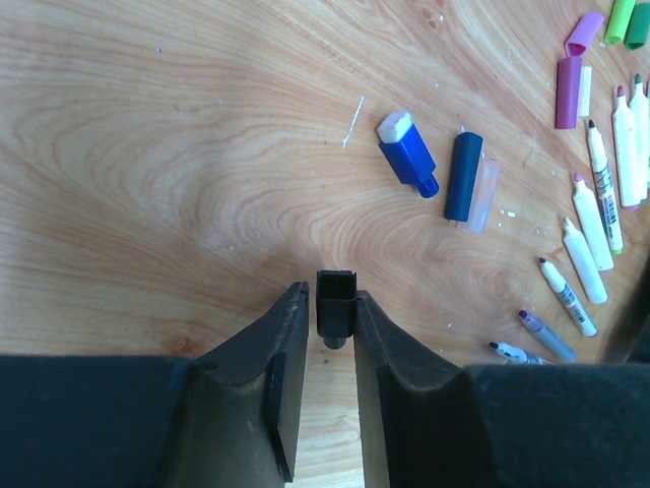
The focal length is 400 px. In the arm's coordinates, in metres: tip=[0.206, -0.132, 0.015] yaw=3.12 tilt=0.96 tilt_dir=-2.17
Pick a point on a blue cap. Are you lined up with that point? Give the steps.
Blue cap: pixel (402, 146)
Spot straight below the gripper: (315, 292)
Offset right in the picture ≈ 0.032 m
Offset up in the picture ≈ 0.058 m
Picture right, in the arm's axes = (cos(yaw), sin(yaw)) = (cos(3.12), sin(3.12)) = (-1.000, 0.022)
Picture up, in the arm's axes = (-sin(yaw), cos(yaw)) = (-0.022, -1.000)
Move = offset right × picture right + offset up × picture up = 0.032 × (-1.000, 0.022) + 0.058 × (-0.022, -1.000) = (-0.033, -0.057) m
Target = tip + move = (0.206, -0.132) + (-0.033, -0.057) = (0.173, -0.189) m
Distance to move = √((-0.033)² + (-0.057)²) = 0.066 m
Lined up (within 0.02 m)? 0.066 ≥ 0.02, so no
